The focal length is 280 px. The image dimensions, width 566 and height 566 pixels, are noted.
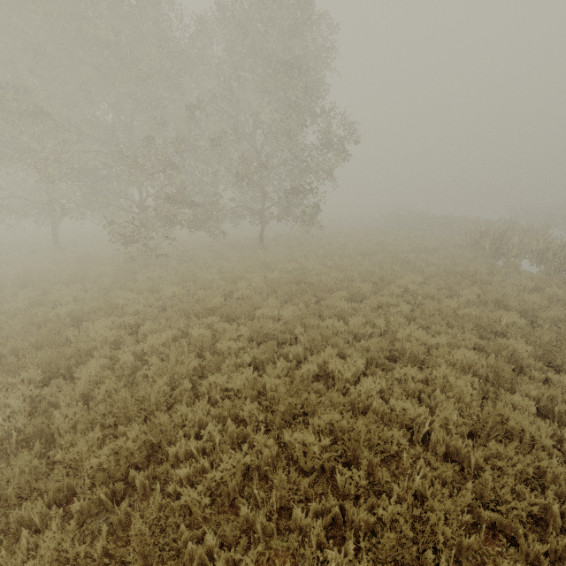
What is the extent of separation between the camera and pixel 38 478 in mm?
3896

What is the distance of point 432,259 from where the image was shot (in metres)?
14.6

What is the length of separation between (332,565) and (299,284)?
9456 millimetres

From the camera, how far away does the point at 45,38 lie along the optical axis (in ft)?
40.9

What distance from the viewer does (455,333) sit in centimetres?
754

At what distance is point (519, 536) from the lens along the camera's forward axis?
322 centimetres

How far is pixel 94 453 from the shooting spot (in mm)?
3904

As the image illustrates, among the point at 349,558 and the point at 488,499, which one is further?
the point at 488,499

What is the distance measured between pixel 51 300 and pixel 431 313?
12655 mm

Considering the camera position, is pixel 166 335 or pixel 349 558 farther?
pixel 166 335

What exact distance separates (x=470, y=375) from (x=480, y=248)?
1483cm

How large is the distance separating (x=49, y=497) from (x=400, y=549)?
4.18 m

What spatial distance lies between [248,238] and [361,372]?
18.5 m

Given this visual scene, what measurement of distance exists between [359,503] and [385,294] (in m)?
7.10

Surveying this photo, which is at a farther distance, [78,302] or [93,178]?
[93,178]

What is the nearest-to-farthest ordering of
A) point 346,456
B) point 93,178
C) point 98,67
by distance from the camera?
1. point 346,456
2. point 98,67
3. point 93,178

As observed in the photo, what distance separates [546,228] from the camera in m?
21.1

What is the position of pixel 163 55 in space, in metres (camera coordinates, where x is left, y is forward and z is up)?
(5.91, 13.97, 11.24)

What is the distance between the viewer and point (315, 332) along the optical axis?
7.07m

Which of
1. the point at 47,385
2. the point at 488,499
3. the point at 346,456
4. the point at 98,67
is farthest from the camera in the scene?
the point at 98,67

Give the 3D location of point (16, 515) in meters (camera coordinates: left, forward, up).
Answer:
(3.15, 3.35, -2.75)

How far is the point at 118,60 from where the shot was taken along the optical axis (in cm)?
1279

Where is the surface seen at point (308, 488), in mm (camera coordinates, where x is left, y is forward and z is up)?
(-328, 3678, -2672)
